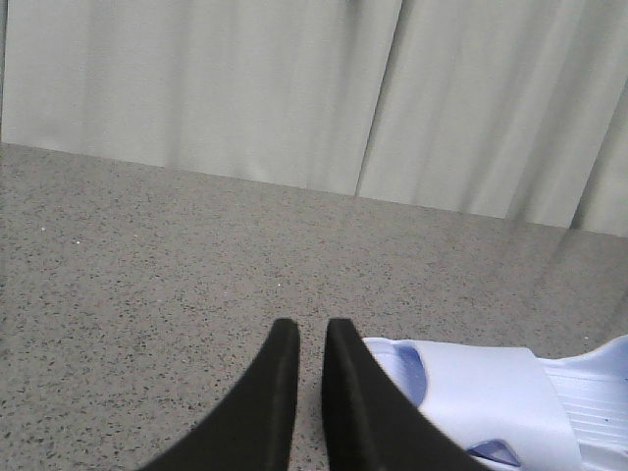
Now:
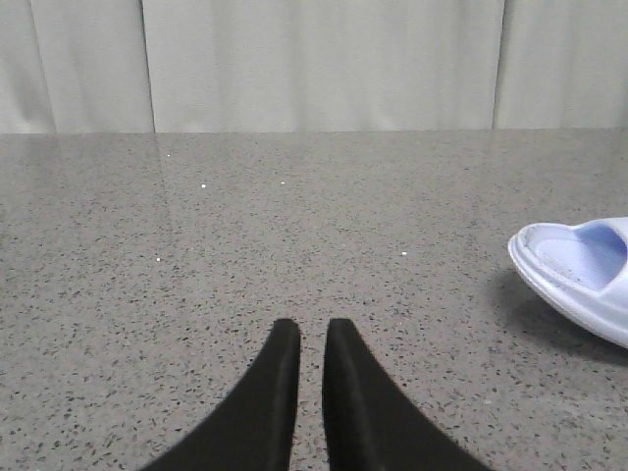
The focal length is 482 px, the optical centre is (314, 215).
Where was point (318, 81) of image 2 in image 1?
[197, 120]
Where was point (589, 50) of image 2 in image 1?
[444, 142]
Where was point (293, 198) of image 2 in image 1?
[146, 256]
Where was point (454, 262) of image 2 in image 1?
hidden
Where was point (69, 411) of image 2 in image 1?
out of view
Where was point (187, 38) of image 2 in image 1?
[57, 48]
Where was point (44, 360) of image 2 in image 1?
out of view
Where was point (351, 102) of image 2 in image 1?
[228, 146]
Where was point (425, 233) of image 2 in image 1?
[271, 316]
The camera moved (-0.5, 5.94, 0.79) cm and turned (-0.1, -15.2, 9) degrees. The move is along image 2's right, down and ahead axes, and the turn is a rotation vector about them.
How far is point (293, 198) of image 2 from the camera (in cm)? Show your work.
In image 1: (146, 256)
Lens distortion: small
Without the rotation = (146, 256) rotated by (0.1, 15.2, -9) degrees = (288, 268)
Disparity in y = 268 - 198 = 70 px
Pixels from centre = 268 - 215 = 53 px
Depth = (focal length * move down - pixels from centre * move ahead) / disparity = (482 * 5.94 - 53 * 0.79) / 70 = (2863.08 - 41.87) / 70 = 2821.21 / 70 = 40.3 cm
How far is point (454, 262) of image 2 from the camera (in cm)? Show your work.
In image 1: hidden, so can't triangulate
Estimated depth ≈ 31.1 cm
